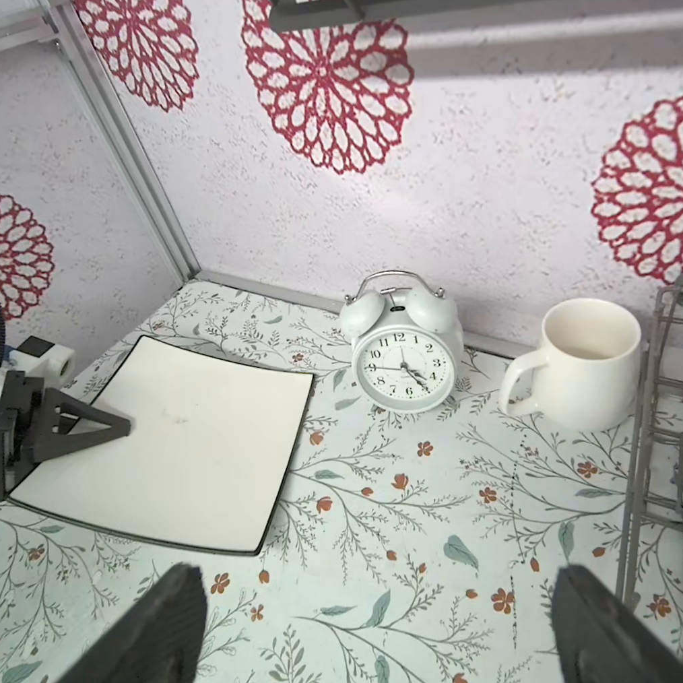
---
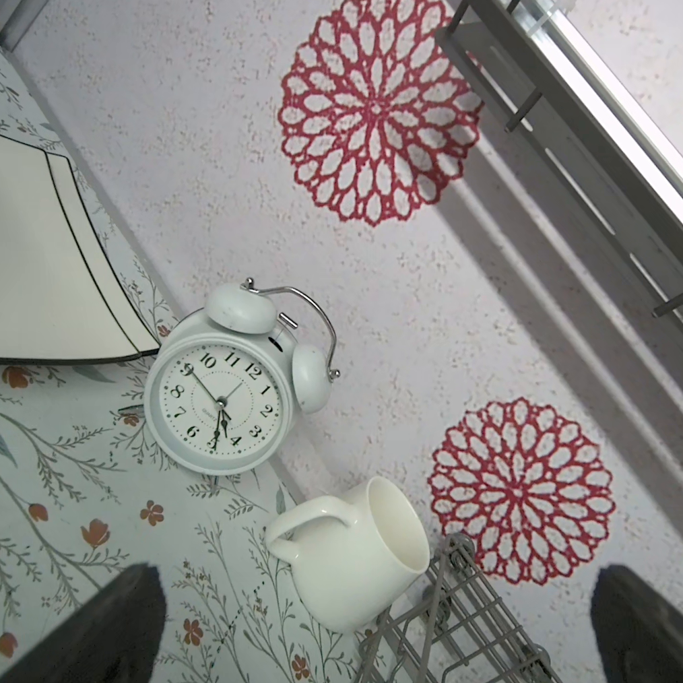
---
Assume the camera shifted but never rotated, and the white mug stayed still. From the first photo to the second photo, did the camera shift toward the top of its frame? Yes
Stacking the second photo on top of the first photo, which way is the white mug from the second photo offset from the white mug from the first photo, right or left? Left
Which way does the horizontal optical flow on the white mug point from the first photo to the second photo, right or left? Left
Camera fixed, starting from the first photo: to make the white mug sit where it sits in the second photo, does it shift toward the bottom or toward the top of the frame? Toward the bottom
